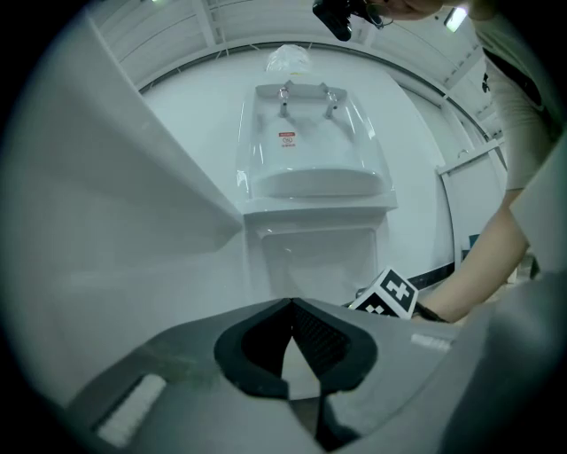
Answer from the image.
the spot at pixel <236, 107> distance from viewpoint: 18.9 inches.
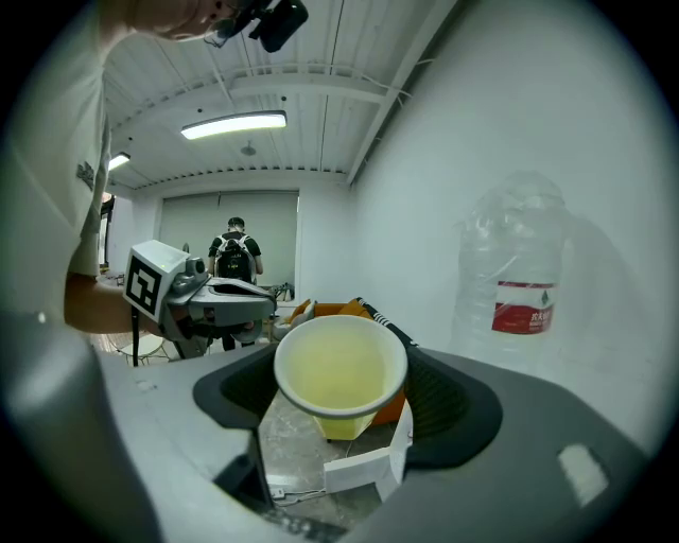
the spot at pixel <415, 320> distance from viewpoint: 38.9 inches.
